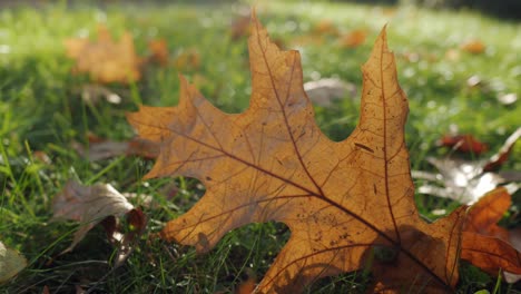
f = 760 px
> Which sits closer to the camera, the point at (175, 150) or the small brown leaf fragment at pixel (117, 149), in this frame? Answer in a sentence.
Pretty sure it's the point at (175, 150).
> Which sits closer to the camera, the fallen leaf on grass at pixel (88, 206) or the orange autumn leaf at pixel (106, 57), in this frame? Answer in a sentence.
Pretty sure it's the fallen leaf on grass.
> Which sits closer to the camera, the point at (443, 241) or the point at (81, 50), in this frame? Answer in a sentence.
Pretty sure it's the point at (443, 241).
> What's the camera's distance to the point at (304, 179) in cm? Tell me briefly.
About 52.1 cm from the camera.
> Can you measure the orange autumn leaf at pixel (106, 57) to the small brown leaf fragment at pixel (117, 149) in cm? Tell me briefly.
~28.2 cm
